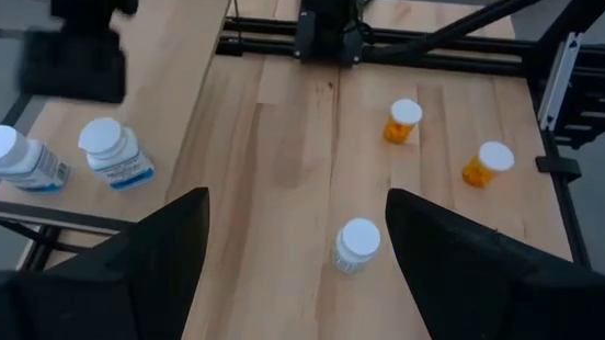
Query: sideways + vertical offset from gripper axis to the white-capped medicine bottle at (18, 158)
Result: Left: 25 centimeters and down: 7 centimeters.
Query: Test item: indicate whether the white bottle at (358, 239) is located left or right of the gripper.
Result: Right.
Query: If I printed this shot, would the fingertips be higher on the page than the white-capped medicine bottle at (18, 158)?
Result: No.
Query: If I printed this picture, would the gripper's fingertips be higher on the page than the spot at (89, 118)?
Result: No.
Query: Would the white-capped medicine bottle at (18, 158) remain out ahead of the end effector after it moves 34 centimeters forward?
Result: No.
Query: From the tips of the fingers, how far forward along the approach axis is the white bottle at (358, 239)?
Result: 25 centimeters.
